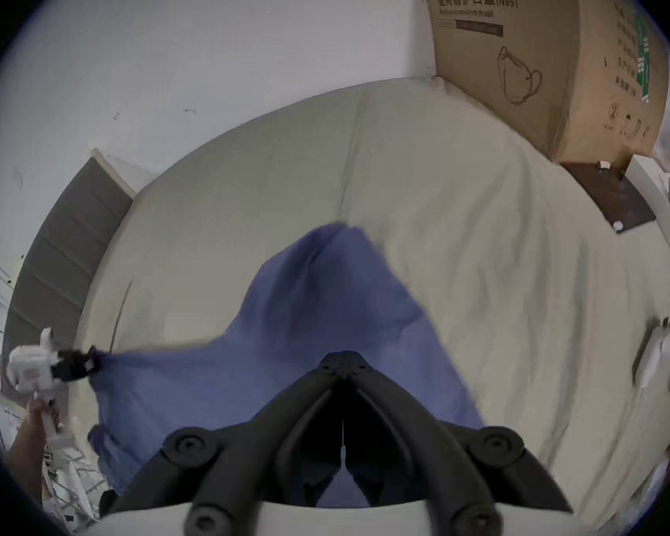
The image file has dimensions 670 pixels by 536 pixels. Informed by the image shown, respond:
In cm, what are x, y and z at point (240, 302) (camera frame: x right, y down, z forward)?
(-11.7, 4.3, 25.7)

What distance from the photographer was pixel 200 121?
645mm

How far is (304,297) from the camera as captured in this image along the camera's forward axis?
0.24m

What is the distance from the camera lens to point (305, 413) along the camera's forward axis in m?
0.06

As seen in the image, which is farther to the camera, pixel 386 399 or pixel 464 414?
pixel 464 414

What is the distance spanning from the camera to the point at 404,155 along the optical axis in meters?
0.31

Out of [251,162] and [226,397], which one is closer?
[226,397]

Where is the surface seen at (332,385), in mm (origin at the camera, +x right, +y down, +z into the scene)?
(-1, 45, 79)

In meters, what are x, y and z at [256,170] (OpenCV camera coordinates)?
(-0.165, -0.203, 0.416)

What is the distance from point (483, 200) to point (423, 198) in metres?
0.08

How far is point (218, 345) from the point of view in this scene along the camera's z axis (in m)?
0.23

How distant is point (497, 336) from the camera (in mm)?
160

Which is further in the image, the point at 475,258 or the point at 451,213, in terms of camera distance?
the point at 451,213

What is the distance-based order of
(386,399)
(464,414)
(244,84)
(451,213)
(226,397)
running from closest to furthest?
(386,399)
(464,414)
(226,397)
(451,213)
(244,84)

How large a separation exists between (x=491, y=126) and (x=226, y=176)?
0.59m

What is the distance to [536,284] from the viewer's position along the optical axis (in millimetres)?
166

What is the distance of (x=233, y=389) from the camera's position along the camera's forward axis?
204 millimetres

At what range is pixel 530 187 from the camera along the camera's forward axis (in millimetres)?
221

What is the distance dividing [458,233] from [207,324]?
1.069 ft

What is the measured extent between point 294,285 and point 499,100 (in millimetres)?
579

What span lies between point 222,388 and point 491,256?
1.072ft

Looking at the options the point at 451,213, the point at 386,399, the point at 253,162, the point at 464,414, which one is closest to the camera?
the point at 386,399

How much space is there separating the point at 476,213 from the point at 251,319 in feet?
0.96
